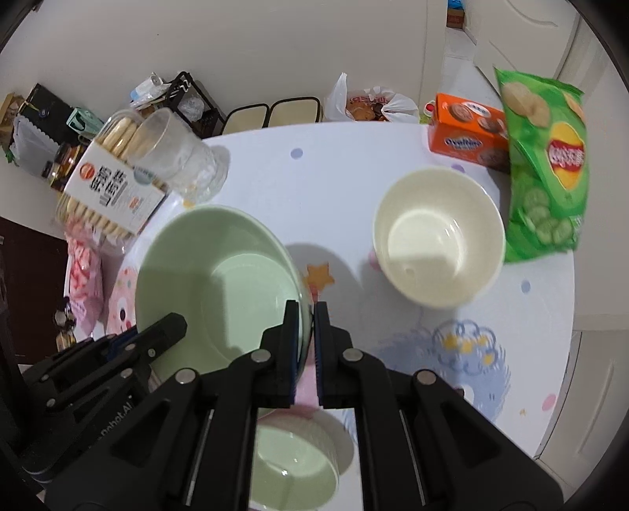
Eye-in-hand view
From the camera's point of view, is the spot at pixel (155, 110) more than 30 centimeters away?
yes
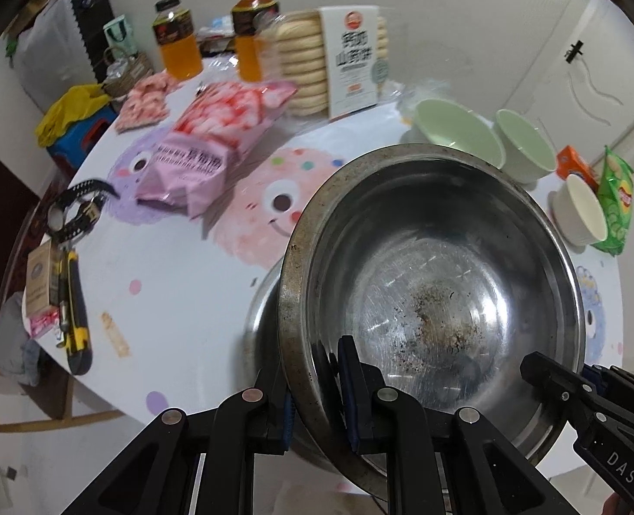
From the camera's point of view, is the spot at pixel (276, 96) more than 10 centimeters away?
yes
